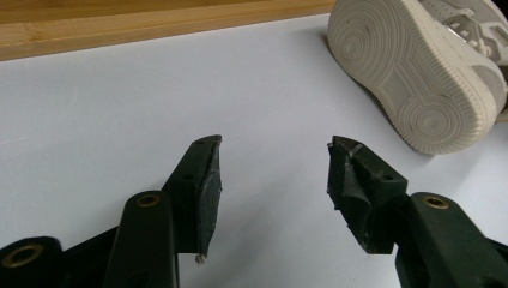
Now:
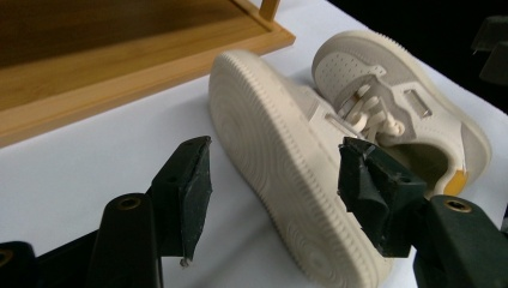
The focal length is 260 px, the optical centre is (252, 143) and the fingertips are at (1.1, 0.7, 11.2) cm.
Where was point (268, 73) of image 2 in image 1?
out of view
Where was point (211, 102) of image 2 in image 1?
[332, 25]
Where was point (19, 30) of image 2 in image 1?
out of view
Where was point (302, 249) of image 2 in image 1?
[415, 120]
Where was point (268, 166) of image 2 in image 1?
[396, 57]
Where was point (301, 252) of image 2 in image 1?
[413, 124]
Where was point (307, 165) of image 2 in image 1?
[436, 46]
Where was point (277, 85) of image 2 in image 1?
out of view
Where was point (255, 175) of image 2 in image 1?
[375, 72]
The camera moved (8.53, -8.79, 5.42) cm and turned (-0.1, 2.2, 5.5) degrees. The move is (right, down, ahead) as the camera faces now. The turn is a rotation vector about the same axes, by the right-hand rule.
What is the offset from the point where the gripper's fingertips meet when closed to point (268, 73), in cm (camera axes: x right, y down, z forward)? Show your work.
Match in image 1: out of view, so can't triangulate
Estimated depth: about 14.6 cm
Right of the camera = (x - centre x) * depth / focal length = (268 - 252) * 14.6 / 260 = 0.9 cm
Down from the camera = (y - centre y) * depth / focal length = (73 - 143) * 14.6 / 260 = -3.9 cm
From the fingertips = (right, down, depth) - fingertips = (0.9, -3.9, 14.6) - (1.1, 0.7, 11.2) = (-0.2, -4.6, 3.4) cm
If I closed now, would that point be between the fingertips? no
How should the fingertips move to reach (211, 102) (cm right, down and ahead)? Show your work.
Match in image 1: (332, 25)
Lens distortion: small
With the camera's turn undone = (332, 25) rotated by (0.1, -2.2, -5.5) degrees = (310, 19)
Shift in x = 310 - 211 = 99 px
Pixels from centre = 310 - 252 = 58 px
Depth = (focal length * move right - pixels from centre * move ahead) / shift = (260 * 8.53 - 58 * 5.42) / 99 = (2217.8 - 314.36) / 99 = 1903.44 / 99 = 19.2 cm
Right of the camera = (x - centre x) * depth / focal length = (211 - 252) * 19.2 / 260 = -3.0 cm
Down from the camera = (y - centre y) * depth / focal length = (102 - 143) * 19.2 / 260 = -3.0 cm
From the fingertips = (right, down, depth) - fingertips = (-3.0, -3.0, 19.2) - (1.1, 0.7, 11.2) = (-4.1, -3.7, 8.0) cm
If I closed now, would that point be between the fingertips? no
